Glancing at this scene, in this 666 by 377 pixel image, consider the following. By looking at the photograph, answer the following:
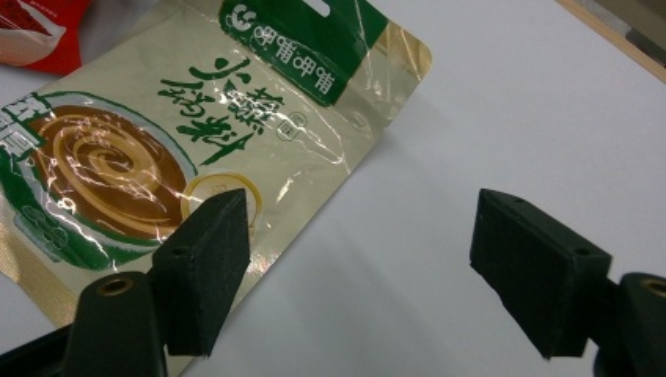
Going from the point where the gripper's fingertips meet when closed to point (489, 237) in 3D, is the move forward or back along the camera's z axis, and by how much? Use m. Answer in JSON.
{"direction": "back", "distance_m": 0.021}

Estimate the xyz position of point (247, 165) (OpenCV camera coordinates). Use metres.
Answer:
(-0.035, -0.009, 0.140)

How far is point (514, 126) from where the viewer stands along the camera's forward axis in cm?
20.6

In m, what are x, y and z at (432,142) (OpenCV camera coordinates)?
(0.054, -0.025, 0.183)

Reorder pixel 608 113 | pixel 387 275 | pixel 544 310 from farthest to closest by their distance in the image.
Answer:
pixel 608 113, pixel 387 275, pixel 544 310

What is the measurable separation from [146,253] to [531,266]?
11.0 cm

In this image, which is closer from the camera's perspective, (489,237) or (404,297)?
(489,237)

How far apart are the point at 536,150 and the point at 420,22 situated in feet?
0.386

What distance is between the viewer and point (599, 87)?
0.253m

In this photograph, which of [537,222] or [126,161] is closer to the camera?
[537,222]

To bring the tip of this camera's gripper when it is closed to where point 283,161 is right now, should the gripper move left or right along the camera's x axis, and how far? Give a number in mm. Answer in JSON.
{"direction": "left", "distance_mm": 30}

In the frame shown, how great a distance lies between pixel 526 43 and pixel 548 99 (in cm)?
6.1

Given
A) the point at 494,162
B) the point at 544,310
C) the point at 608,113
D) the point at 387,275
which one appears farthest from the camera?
the point at 608,113

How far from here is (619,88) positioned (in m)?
0.258

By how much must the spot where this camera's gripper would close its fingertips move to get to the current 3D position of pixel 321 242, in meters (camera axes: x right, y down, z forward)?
(-0.013, 0.016, 0.027)

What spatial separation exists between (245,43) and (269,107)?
4.0 cm

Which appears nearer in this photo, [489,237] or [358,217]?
[489,237]

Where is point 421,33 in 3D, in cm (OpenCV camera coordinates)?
(6.1, -10.6, 23.2)

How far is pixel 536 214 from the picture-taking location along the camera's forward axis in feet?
0.268

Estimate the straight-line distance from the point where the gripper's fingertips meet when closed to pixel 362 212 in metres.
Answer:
0.039

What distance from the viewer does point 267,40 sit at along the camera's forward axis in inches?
6.76

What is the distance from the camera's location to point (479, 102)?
0.687 feet

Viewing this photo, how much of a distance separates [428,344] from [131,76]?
0.522 ft

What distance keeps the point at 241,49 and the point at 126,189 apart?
94mm

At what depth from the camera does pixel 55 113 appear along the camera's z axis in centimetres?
11.7

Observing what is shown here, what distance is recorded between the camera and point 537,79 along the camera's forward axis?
238 millimetres

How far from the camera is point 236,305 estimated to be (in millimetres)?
118
